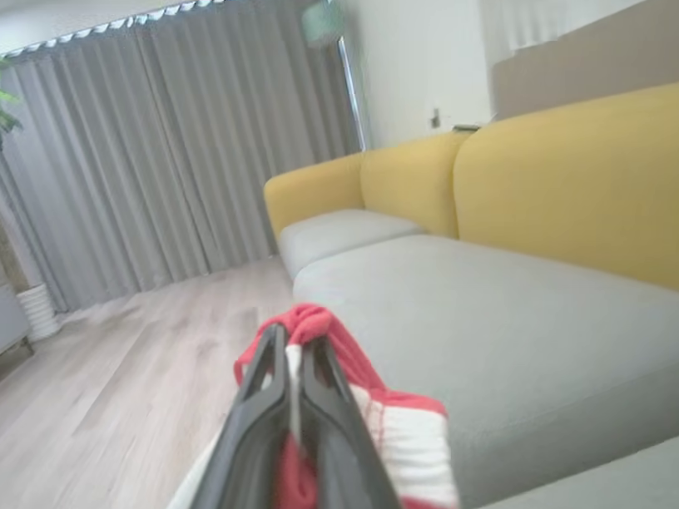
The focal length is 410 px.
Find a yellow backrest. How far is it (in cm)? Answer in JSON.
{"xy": [651, 185], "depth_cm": 74.7}
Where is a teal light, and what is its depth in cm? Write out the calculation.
Position in the image: (322, 17)
Edge pixels: (302, 31), (342, 17)
Size in the image = sqrt((342 - 302)**2 + (31 - 17)**2) = 42 px
Real size ~ 27.2 cm
Distance = focal length * real size / size in the image = 410 * 27.2 / 42 = 265.5 cm
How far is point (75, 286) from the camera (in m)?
3.477
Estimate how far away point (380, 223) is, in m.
1.930
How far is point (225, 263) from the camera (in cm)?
358.0
